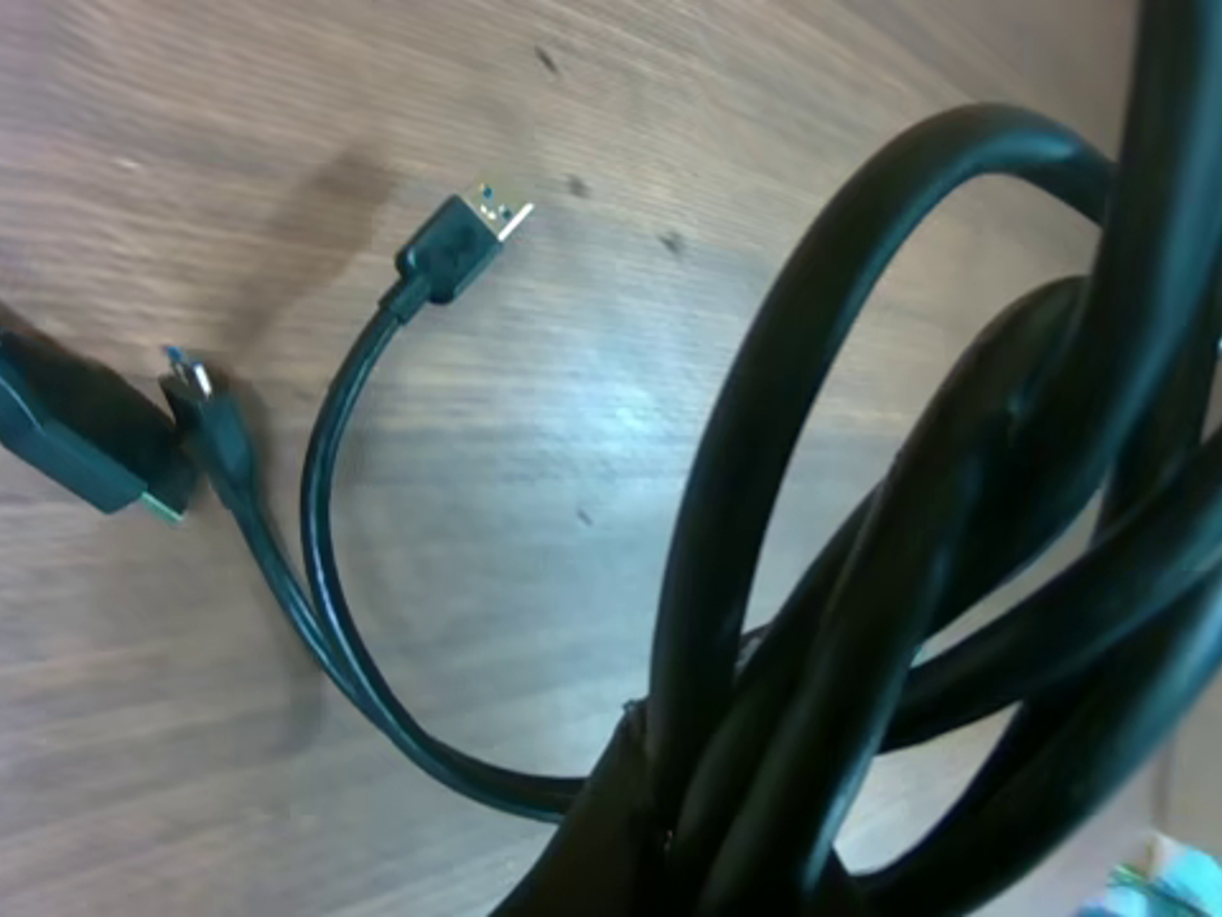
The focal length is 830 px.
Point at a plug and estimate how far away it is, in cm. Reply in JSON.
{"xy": [72, 419], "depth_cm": 14.4}
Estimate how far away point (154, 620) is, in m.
0.169
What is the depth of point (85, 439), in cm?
14.5
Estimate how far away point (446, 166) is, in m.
0.199
